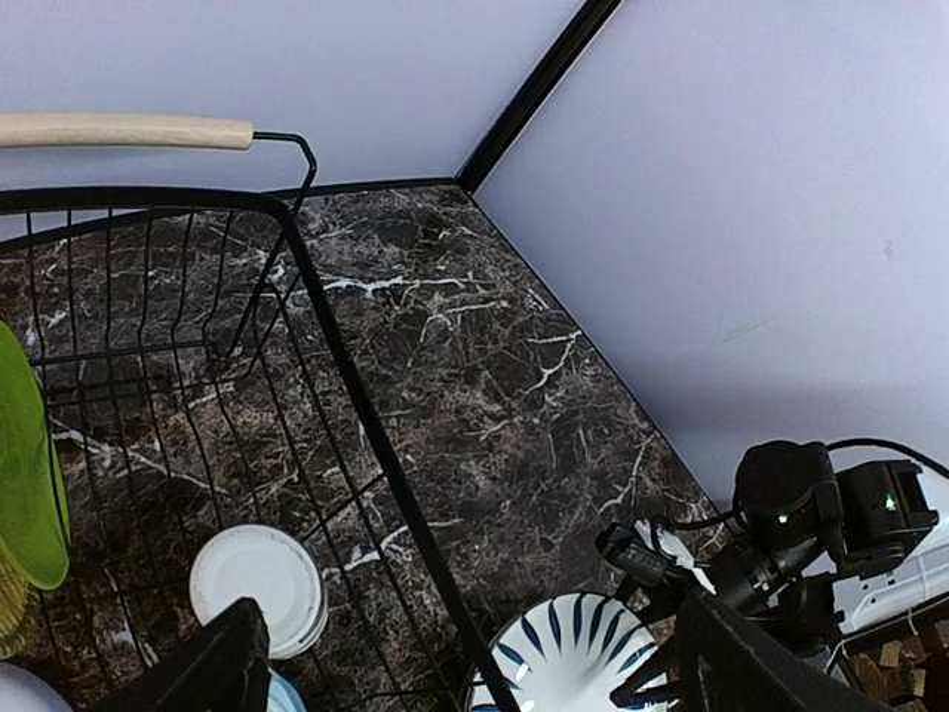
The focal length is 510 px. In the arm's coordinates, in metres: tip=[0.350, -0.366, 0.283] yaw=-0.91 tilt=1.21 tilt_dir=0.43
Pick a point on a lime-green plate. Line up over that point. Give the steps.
Lime-green plate: at (34, 512)
Where the gripper would land: (257, 681)
Gap right in the picture ≈ -0.155 m
Gap up in the picture ≈ 0.052 m
Picture right, in the arm's axes = (cos(yaw), sin(yaw)) = (cos(-0.91), sin(-0.91)) = (0.614, -0.790)
Picture up, in the arm's axes = (-sin(yaw), cos(yaw)) = (0.790, 0.614)
Move = gap right × picture right + gap up × picture up = -0.155 × (0.614, -0.790) + 0.052 × (0.790, 0.614) = (-0.054, 0.154) m
Target = tip + move = (0.350, -0.366) + (-0.054, 0.154) = (0.296, -0.212) m
Distance to move = √((-0.054)² + 0.154²) = 0.163 m
Already lined up (within 0.02 m)? 0.163 ≥ 0.02, so no
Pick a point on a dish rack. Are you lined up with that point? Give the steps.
Dish rack: at (169, 312)
Where the gripper would land: (257, 681)
Gap right in the picture ≈ -0.138 m
Gap up in the picture ≈ 0.264 m
Picture right, in the arm's axes = (cos(yaw), sin(yaw)) = (cos(-0.91), sin(-0.91)) = (0.614, -0.790)
Picture up, in the arm's axes = (-sin(yaw), cos(yaw)) = (0.790, 0.614)
Move = gap right × picture right + gap up × picture up = -0.138 × (0.614, -0.790) + 0.264 × (0.790, 0.614) = (0.124, 0.271) m
Target = tip + move = (0.350, -0.366) + (0.124, 0.271) = (0.474, -0.095) m
Distance to move = √(0.124² + 0.271²) = 0.298 m
Lined up (within 0.02 m)? 0.298 ≥ 0.02, so no
